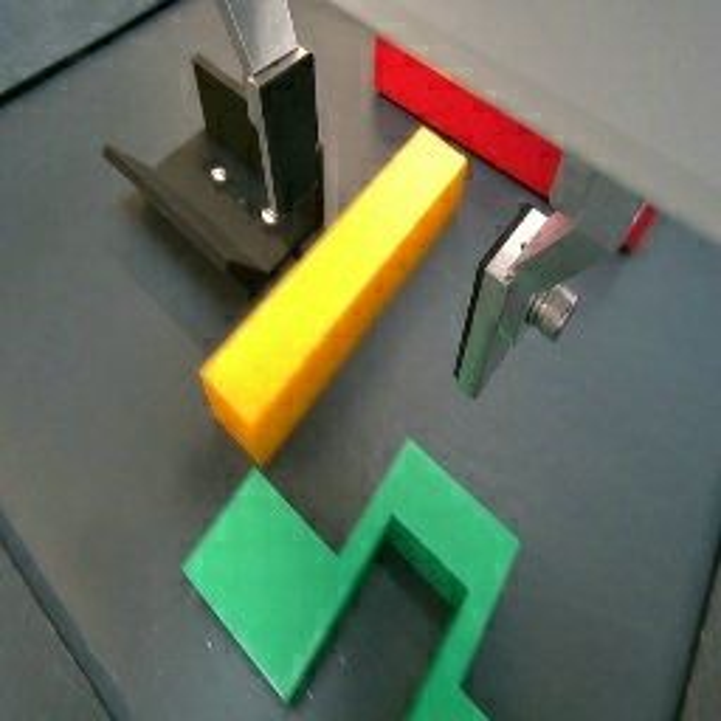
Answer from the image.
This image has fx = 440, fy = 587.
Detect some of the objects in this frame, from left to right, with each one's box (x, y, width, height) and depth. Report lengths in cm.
black plastic bracket: [104, 54, 220, 236]; 31.6 cm
green zigzag block: [183, 442, 335, 279]; 18.8 cm
yellow rectangular block: [200, 130, 268, 335]; 22.1 cm
red block: [375, 37, 281, 214]; 32.2 cm

